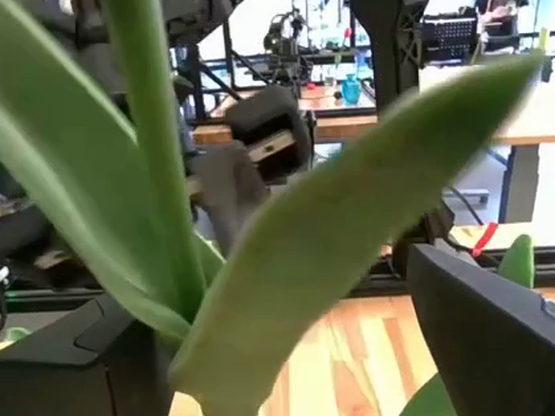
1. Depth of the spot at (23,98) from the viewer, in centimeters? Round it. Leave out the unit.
7
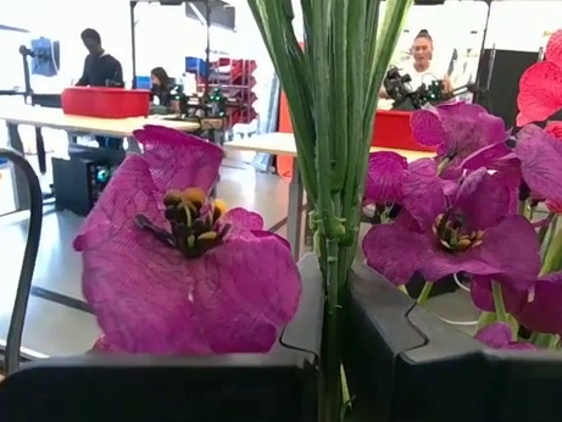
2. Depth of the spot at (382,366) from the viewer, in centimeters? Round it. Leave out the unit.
7
